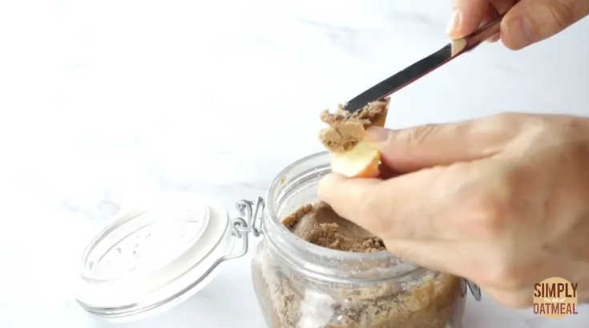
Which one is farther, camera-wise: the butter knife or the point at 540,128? The butter knife
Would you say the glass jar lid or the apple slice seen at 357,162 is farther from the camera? The glass jar lid
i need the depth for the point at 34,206 0.702 meters
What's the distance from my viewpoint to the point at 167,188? 0.704 meters
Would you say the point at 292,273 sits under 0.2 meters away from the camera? No
